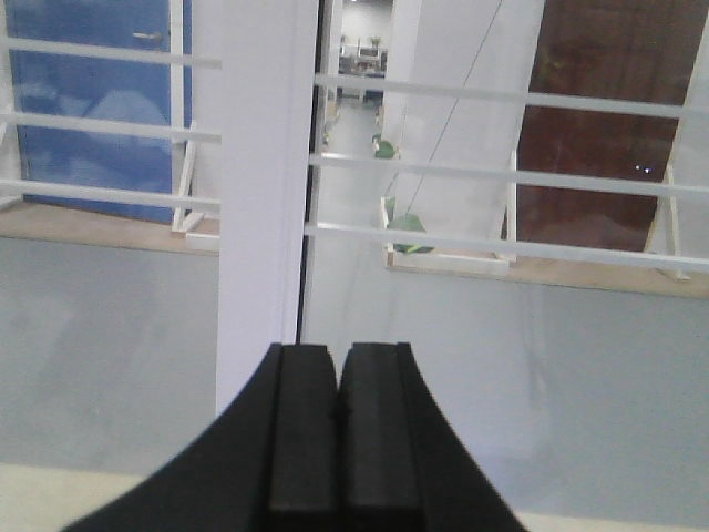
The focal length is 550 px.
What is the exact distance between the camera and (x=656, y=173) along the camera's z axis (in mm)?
491

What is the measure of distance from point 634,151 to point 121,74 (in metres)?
0.46

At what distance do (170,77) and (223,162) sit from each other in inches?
3.68

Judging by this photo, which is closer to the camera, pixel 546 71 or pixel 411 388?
pixel 411 388

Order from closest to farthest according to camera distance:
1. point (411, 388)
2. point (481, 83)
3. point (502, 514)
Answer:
point (502, 514) < point (411, 388) < point (481, 83)

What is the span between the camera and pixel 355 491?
0.241 ft

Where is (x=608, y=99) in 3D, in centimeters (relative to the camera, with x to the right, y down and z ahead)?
(24.0, -12.9, 49.9)

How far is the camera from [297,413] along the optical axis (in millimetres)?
90

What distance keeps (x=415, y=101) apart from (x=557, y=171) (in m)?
0.14

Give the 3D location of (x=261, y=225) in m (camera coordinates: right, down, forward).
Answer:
(-0.075, -0.015, 0.503)

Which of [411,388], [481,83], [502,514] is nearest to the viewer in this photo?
[502,514]

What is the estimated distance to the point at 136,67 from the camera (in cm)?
50.6

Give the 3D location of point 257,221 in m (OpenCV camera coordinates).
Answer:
(-0.079, -0.019, 0.502)

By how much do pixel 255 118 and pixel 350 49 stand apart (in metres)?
0.11

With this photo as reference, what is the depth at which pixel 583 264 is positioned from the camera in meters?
0.51

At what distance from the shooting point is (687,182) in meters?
0.49

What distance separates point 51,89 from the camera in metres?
0.51

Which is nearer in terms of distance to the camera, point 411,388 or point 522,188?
point 411,388

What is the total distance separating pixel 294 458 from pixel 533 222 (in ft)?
1.51

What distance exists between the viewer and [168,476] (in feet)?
0.24

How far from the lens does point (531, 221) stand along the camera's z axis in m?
0.50

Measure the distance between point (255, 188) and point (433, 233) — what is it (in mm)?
169
